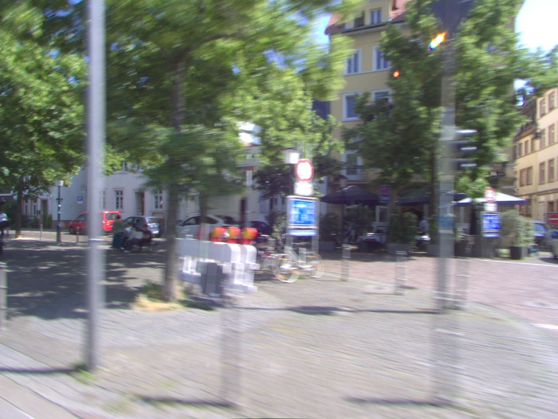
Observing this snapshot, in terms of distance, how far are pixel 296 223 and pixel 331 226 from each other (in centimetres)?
860

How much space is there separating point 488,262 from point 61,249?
17.2 meters

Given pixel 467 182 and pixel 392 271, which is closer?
pixel 392 271

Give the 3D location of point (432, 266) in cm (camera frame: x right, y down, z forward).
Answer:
(505, 180, 1144)

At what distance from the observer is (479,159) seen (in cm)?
1274

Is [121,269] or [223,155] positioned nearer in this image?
[223,155]

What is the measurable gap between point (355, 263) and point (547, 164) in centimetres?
3352

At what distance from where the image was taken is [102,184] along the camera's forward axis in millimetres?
3336

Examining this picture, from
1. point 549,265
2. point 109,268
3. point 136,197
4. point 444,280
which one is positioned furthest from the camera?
point 136,197

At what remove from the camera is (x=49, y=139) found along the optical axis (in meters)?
12.2

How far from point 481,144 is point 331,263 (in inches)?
274

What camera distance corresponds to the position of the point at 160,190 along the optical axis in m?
5.44

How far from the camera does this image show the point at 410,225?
15.7m

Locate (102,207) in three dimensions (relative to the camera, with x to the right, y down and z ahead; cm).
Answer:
(-172, -1, 327)

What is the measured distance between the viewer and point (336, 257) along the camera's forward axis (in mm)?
13326

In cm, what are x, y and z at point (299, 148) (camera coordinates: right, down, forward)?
(70, -206, 1203)

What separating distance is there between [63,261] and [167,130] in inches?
286

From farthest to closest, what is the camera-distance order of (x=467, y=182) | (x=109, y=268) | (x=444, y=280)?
(x=467, y=182) > (x=109, y=268) > (x=444, y=280)

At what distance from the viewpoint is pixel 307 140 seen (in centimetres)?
1286

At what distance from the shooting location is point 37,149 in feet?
41.9

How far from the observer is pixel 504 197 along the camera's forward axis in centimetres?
1848

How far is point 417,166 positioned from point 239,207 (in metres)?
16.4

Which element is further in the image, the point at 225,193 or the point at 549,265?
the point at 549,265
